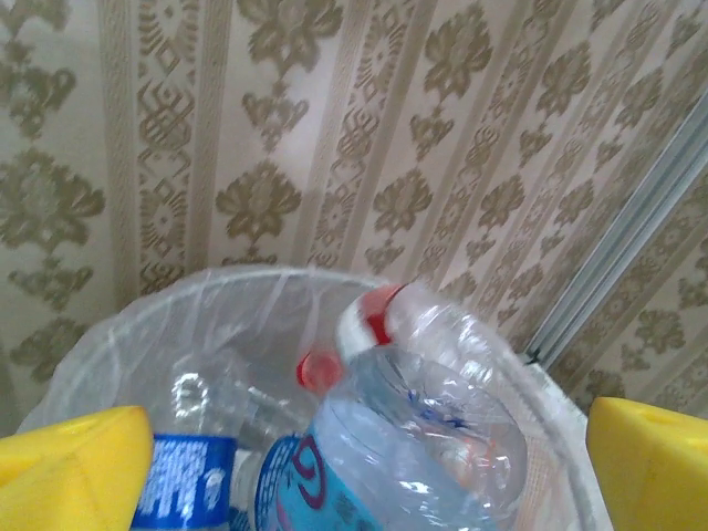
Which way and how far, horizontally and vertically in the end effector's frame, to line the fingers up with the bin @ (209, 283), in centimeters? 9.4 left; 5.4 down
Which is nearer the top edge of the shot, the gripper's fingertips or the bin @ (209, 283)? the bin @ (209, 283)
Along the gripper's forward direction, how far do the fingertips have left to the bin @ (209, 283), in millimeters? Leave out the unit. 165
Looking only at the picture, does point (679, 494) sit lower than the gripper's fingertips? yes
